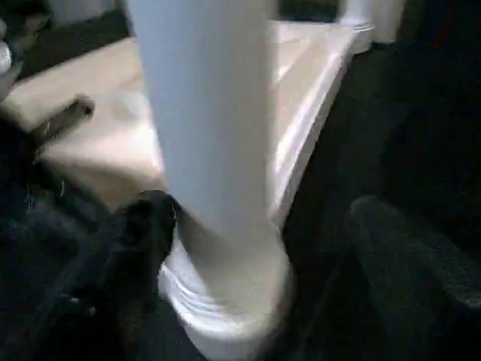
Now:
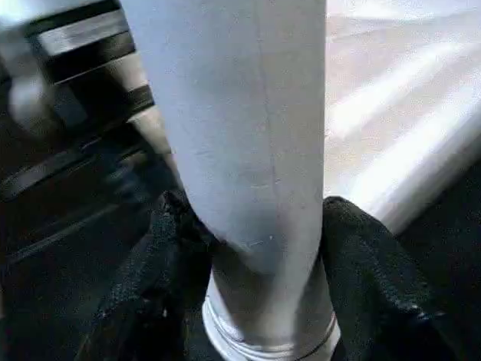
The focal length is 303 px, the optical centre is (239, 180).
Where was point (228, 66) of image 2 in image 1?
moved
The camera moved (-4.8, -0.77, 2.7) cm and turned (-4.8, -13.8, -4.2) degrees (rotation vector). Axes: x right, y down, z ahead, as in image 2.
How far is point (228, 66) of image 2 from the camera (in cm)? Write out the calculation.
Same point in image 1: it moved, so can't triangulate
Depth ≈ 5.6 cm
